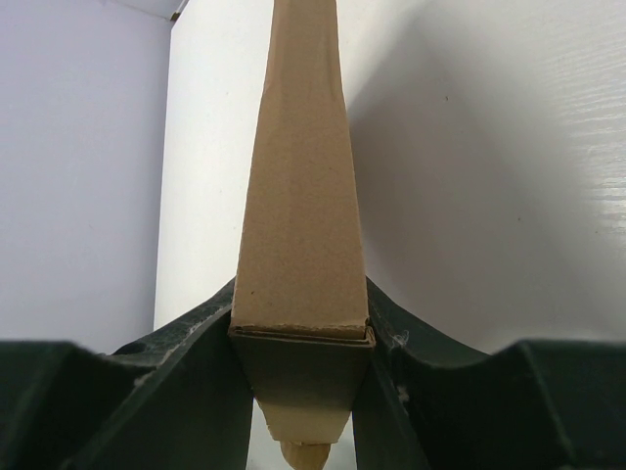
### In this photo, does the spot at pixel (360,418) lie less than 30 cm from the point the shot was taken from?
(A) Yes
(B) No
A

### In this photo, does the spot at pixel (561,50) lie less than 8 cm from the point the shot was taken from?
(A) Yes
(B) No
B

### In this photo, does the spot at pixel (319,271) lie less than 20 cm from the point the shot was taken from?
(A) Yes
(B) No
A

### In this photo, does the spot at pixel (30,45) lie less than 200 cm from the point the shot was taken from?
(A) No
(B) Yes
B

